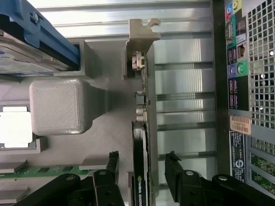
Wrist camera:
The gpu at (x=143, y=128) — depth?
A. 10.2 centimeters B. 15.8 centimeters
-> B
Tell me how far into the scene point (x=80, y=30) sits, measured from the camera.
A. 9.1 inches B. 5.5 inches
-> A
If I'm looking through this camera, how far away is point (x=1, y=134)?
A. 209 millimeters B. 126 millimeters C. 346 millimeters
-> A
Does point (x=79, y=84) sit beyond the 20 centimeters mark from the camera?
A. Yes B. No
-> B
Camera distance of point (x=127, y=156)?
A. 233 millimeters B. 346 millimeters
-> A
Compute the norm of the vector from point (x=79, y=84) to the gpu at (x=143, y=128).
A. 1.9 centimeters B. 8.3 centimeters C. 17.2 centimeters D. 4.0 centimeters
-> B
